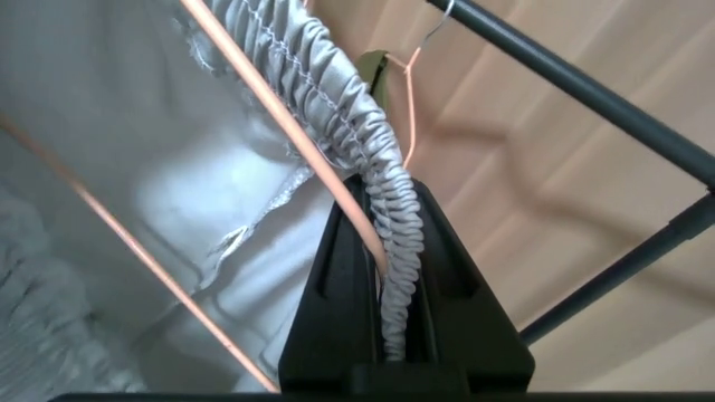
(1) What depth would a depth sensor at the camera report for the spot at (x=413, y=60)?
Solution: 50.2 cm
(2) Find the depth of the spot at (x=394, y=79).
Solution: 51.1 cm
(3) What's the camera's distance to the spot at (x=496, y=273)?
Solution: 62.0 cm
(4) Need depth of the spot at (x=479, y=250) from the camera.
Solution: 60.6 cm
